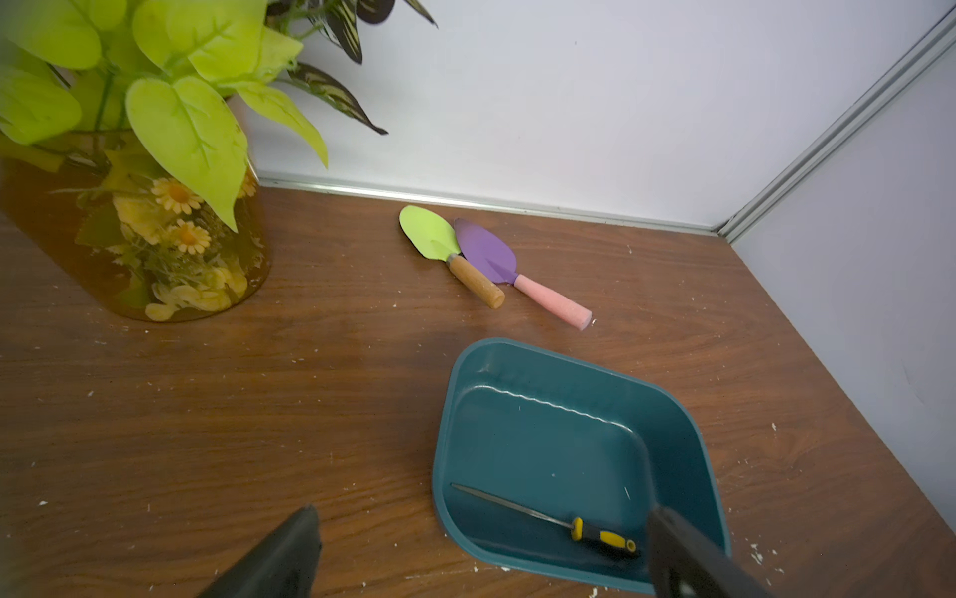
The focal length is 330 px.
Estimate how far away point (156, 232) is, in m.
0.231
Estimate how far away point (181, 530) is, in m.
0.226
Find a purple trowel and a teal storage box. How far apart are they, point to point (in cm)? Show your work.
Purple trowel: pixel (486, 250), depth ≈ 45.3 cm
Teal storage box: pixel (559, 434), depth ≈ 34.1 cm
Difference in the image plane ≈ 21.0 cm
Depth difference = 45.3 - 34.1 = 11.2 cm
Straight-line distance = √(difference in the image plane² + depth difference²) = √(21.0² + 11.2²) = 23.8 cm
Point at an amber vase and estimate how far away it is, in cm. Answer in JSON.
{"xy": [141, 241], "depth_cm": 23.2}
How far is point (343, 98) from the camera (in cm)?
21.8
